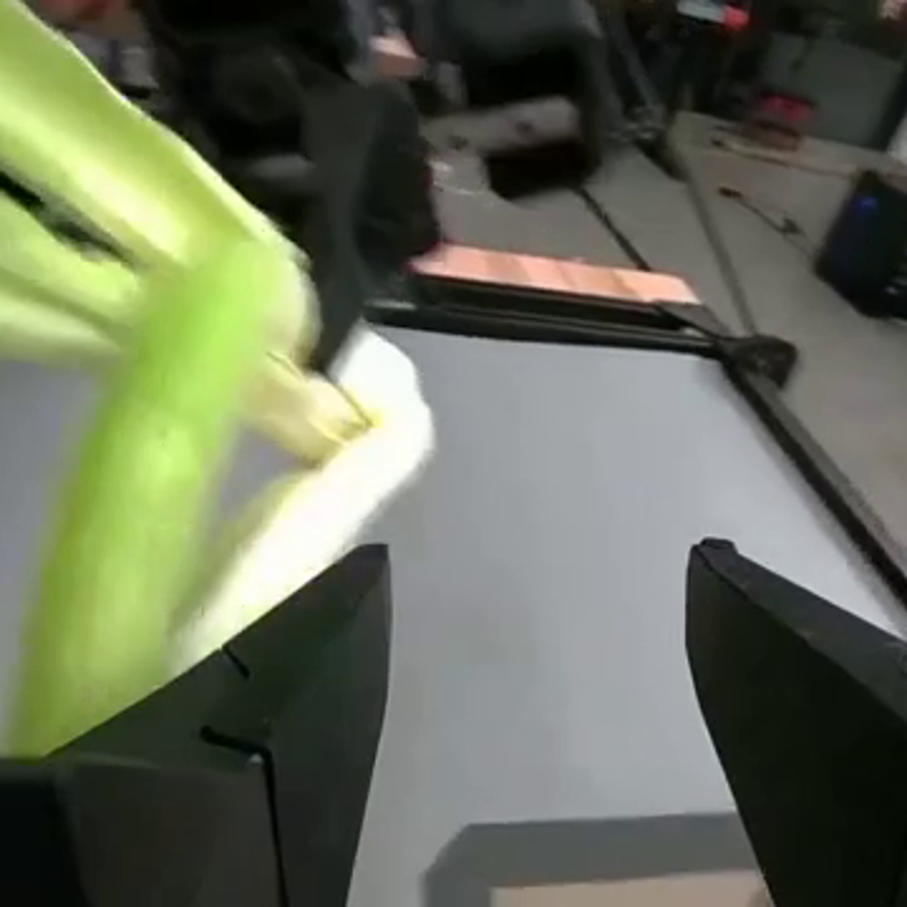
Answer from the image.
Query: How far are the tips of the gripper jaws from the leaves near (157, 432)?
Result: 0.066 metres
